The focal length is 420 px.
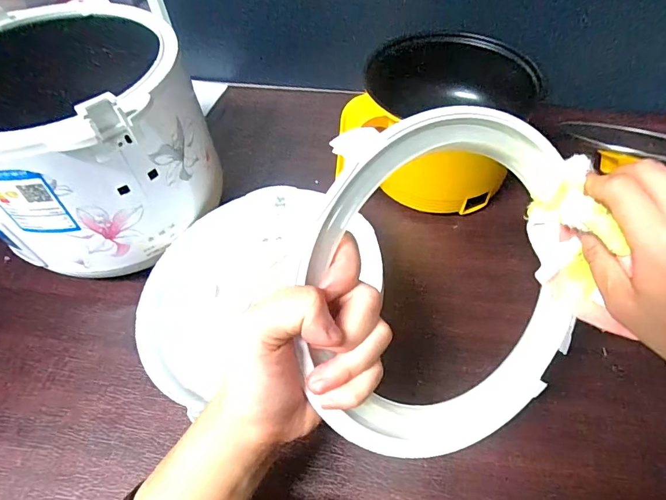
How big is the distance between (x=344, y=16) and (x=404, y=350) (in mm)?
530

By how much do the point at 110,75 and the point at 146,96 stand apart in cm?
13.6

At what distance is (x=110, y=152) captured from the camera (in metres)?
0.311

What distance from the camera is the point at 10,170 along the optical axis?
0.983ft

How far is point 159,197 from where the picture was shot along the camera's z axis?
371 mm

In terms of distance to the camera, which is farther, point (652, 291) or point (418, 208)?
point (418, 208)

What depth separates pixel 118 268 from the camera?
1.323ft

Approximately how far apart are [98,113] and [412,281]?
0.980 feet

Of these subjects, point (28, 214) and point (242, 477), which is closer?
point (242, 477)

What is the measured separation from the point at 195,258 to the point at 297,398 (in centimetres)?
24.1

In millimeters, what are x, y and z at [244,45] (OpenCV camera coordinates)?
(-132, -308, 647)

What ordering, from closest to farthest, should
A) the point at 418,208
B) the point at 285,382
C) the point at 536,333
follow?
the point at 285,382 < the point at 536,333 < the point at 418,208

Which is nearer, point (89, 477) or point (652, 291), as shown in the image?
point (652, 291)

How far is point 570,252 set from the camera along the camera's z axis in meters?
0.263

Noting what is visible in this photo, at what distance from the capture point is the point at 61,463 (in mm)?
339

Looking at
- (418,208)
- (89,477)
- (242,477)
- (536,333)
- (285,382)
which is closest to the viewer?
(285,382)

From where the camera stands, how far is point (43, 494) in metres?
0.328

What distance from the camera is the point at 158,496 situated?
22.3cm

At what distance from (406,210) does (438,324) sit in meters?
0.141

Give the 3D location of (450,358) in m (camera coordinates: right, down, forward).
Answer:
(0.104, 0.095, 0.367)

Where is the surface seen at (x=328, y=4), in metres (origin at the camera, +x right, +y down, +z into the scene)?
(-0.005, -0.373, 0.648)

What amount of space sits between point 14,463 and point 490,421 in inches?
14.13

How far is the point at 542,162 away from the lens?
0.827 feet
